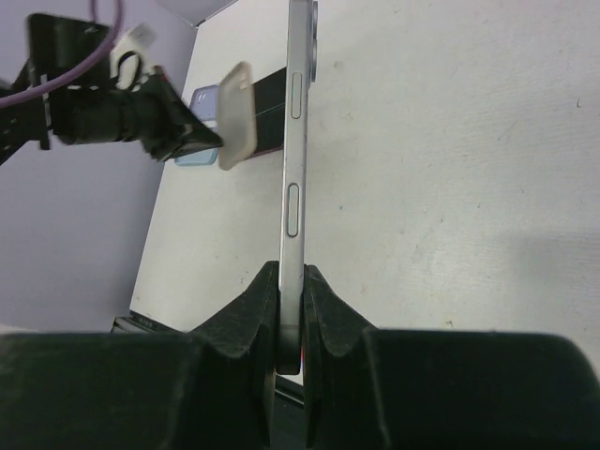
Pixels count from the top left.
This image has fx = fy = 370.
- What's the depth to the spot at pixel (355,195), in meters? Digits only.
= 0.454
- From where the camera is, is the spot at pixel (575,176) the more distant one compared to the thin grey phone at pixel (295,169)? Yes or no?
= Yes.
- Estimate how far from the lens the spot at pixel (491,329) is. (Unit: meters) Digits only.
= 0.318
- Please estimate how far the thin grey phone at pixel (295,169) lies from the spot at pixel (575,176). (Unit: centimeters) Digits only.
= 29.3
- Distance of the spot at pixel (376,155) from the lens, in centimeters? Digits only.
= 44.6
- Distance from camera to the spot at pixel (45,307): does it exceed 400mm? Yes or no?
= Yes.
